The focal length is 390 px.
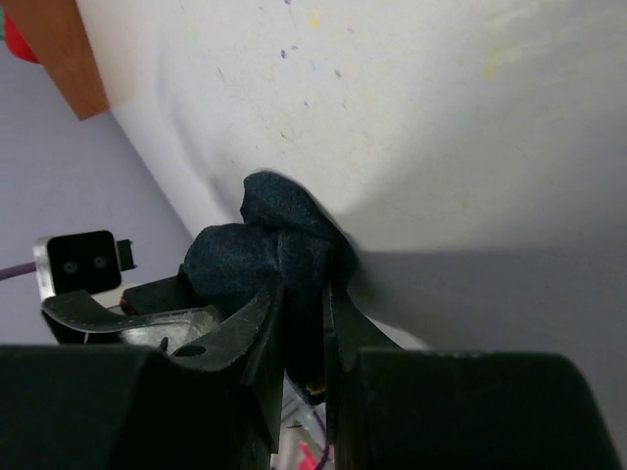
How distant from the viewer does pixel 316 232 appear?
5.30 inches

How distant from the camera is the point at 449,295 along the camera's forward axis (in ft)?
0.314

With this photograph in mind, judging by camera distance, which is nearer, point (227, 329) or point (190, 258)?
point (227, 329)

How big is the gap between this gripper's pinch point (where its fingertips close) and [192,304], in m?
0.132

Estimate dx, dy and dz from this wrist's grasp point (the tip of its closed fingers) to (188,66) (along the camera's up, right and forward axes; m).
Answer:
(0.090, -0.052, 0.015)

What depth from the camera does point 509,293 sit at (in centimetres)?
7.7

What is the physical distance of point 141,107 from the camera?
1.122 feet

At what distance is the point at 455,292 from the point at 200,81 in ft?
0.444

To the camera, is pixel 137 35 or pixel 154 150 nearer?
pixel 137 35

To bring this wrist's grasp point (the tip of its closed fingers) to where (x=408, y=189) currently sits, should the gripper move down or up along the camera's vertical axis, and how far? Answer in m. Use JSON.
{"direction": "up", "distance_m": 0.028}

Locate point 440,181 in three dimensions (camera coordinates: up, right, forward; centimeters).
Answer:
(1.0, 2.3, 7.5)

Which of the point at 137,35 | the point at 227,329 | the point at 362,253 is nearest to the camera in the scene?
the point at 227,329

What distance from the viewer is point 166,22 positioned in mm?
156

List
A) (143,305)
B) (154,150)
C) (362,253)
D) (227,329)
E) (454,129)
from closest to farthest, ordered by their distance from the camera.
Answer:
(454,129) → (227,329) → (362,253) → (143,305) → (154,150)

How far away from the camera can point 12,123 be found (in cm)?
61.0

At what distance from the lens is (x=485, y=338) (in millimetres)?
93

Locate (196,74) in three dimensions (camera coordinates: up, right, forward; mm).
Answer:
(67, -53, 162)

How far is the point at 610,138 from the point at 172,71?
19.4 centimetres

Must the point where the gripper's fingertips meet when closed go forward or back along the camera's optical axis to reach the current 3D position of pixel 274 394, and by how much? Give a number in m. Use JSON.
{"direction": "back", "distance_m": 0.055}

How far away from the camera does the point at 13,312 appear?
0.620 m

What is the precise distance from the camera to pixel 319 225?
5.25 inches

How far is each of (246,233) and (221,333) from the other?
74 millimetres

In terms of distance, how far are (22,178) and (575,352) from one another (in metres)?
0.772

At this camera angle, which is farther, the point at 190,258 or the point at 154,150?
the point at 154,150

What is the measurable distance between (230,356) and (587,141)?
6.5 centimetres

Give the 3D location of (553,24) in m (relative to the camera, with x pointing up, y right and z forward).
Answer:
(0.024, 0.027, 0.044)

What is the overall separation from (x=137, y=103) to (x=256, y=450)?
1.154 ft
